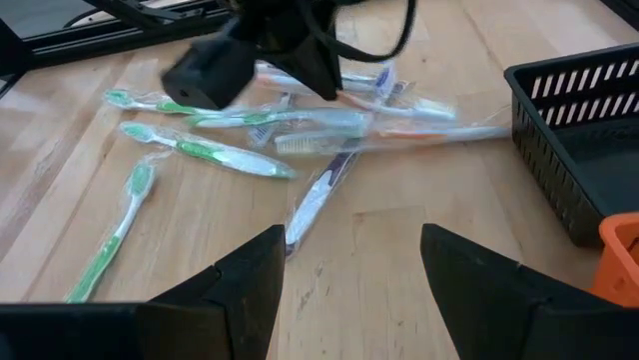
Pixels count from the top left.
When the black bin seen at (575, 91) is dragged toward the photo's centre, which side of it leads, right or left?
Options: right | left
left
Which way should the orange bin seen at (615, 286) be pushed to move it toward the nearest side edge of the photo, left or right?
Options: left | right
right
